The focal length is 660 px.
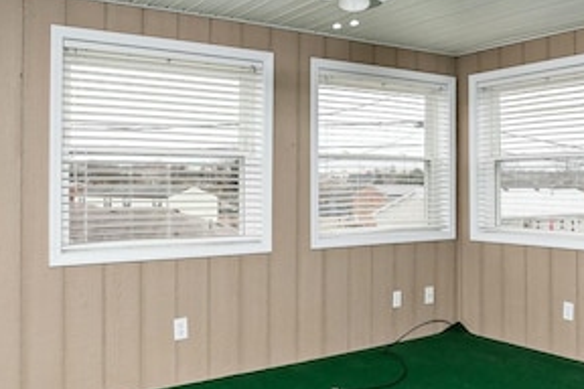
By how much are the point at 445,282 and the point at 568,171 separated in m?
1.38

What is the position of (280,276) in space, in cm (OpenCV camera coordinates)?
(-6, 56, 453)

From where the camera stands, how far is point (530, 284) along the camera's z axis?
476 centimetres

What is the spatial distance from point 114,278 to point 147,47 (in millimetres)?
1388

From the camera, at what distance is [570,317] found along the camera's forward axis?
4473 mm

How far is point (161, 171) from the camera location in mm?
4147

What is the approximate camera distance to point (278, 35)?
4.51m

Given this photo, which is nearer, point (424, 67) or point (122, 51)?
point (122, 51)

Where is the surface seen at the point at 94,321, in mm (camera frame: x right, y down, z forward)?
(-1125, 727, 3929)

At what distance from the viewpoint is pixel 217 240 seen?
432cm

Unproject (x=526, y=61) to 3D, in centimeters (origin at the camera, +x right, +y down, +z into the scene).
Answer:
(174, -99, 474)

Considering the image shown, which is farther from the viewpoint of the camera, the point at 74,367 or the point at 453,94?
the point at 453,94

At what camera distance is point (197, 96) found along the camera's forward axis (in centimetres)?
425

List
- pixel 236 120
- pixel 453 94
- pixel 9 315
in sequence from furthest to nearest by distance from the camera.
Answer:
1. pixel 453 94
2. pixel 236 120
3. pixel 9 315

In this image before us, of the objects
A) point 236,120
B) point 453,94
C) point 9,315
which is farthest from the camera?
point 453,94

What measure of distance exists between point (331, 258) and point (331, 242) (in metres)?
0.12

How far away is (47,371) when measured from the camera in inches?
150

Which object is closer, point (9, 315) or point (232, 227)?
point (9, 315)

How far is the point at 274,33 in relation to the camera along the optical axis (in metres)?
4.50

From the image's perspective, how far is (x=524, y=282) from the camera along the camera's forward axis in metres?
4.81

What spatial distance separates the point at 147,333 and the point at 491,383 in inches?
83.6

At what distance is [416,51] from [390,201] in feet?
3.96

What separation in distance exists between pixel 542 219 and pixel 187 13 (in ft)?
9.45
